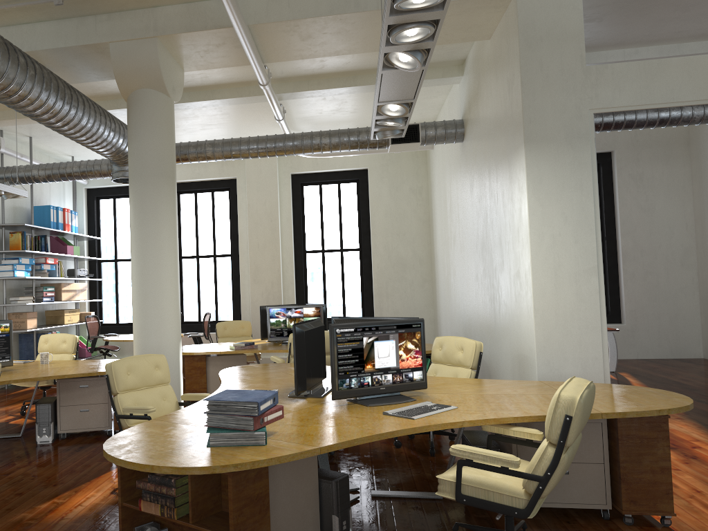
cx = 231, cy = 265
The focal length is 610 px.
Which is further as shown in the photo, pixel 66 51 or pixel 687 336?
pixel 687 336

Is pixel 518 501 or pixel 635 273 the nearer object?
pixel 518 501

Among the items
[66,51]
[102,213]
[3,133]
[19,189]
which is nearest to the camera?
[66,51]

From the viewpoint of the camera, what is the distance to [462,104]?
329 inches

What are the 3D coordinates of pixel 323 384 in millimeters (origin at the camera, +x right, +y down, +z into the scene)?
(765, 982, 5077)

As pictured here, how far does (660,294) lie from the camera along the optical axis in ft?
37.5

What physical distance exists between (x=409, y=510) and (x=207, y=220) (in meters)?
16.1

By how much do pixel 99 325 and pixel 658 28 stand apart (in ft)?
31.9

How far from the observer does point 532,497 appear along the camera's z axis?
9.83 feet

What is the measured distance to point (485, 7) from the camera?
5.82 meters

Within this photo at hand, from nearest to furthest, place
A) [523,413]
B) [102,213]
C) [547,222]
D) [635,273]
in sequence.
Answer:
[523,413] → [547,222] → [635,273] → [102,213]

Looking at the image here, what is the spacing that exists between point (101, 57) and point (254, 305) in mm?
6992

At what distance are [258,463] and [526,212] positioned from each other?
3910 mm

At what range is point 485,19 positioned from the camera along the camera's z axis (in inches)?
240

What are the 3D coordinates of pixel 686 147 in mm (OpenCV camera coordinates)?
(8472, -2196, 11424)

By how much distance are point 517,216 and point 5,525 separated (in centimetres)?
507

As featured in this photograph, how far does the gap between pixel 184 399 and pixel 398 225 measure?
8.35 metres

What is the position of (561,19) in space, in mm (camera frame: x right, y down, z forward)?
(2939, -2198, 5468)

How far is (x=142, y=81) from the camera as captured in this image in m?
6.44

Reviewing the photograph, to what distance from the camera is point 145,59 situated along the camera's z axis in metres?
6.30

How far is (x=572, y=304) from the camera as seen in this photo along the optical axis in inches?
212

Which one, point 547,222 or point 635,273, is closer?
point 547,222

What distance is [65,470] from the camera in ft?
17.8
